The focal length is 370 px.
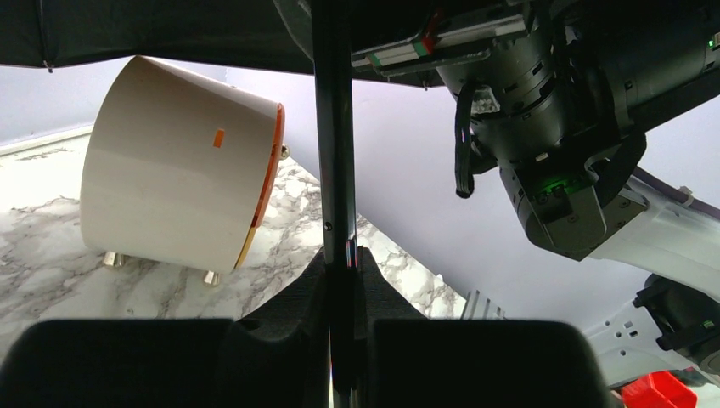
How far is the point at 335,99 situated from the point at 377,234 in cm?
70.8

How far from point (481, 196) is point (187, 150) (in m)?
0.538

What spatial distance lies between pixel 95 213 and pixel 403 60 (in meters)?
0.375

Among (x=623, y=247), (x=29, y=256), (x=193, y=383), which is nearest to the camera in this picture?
(x=193, y=383)

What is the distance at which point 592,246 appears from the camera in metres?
0.231

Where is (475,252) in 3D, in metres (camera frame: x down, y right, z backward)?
(0.092, 0.238, -0.778)

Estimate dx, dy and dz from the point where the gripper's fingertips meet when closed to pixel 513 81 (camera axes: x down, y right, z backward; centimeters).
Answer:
(-8.0, 7.9, -2.7)

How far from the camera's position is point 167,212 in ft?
1.284

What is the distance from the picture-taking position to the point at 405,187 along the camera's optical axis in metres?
0.780

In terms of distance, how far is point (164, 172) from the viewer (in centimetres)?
37.0

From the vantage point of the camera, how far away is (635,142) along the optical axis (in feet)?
0.680

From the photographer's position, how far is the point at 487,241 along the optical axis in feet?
2.481

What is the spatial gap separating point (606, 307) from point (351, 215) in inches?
31.21

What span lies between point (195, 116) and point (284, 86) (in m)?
0.456

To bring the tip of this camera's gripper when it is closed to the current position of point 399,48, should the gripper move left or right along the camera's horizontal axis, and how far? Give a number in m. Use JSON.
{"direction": "right", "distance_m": 0.021}

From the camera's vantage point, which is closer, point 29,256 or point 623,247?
point 623,247

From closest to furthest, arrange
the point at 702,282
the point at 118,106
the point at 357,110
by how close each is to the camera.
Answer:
the point at 702,282, the point at 118,106, the point at 357,110

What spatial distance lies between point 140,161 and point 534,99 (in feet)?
1.161

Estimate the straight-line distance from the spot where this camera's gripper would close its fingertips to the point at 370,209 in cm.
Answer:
68.9

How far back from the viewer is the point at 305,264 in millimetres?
647

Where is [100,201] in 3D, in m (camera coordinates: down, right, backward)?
(-0.007, -0.265, -0.366)

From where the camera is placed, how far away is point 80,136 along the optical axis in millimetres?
598

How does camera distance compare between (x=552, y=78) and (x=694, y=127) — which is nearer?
(x=552, y=78)

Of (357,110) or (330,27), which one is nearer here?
(330,27)

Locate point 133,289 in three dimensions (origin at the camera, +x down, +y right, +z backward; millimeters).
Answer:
(106, -302, -478)

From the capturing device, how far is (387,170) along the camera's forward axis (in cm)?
77.9

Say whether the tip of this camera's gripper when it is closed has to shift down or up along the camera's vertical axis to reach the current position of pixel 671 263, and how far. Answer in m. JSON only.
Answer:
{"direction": "down", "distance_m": 0.022}
